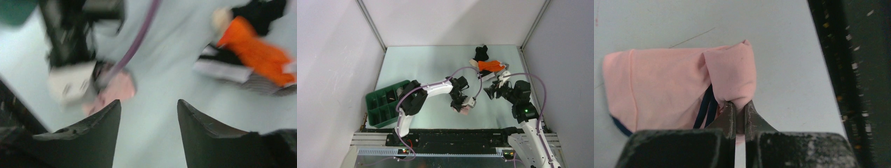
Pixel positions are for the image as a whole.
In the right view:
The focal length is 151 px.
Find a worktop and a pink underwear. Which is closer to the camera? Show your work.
Worktop: pixel (786, 41), depth: about 15.2 cm
Pink underwear: pixel (664, 87), depth: about 12.7 cm
Compare the depths: 12.7 < 15.2
Closer: pink underwear
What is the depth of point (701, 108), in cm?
13.4
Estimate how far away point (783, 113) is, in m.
0.17
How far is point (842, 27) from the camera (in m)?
0.17
